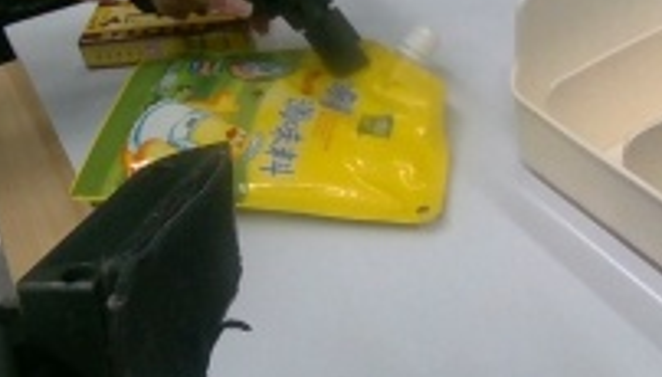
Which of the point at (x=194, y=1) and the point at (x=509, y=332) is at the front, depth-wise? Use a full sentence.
Checking the point at (x=194, y=1) against the point at (x=509, y=332), the one with less depth is the point at (x=509, y=332).
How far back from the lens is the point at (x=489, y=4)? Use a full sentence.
In this image, the depth of the point at (x=489, y=4) is roughly 51.9 centimeters.
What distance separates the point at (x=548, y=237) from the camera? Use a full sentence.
The z-distance from the camera to the point at (x=548, y=237) is 34.2 centimeters.
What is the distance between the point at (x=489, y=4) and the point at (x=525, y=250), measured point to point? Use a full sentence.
The distance from the point at (x=489, y=4) to the point at (x=525, y=250) is 24.8 centimeters.
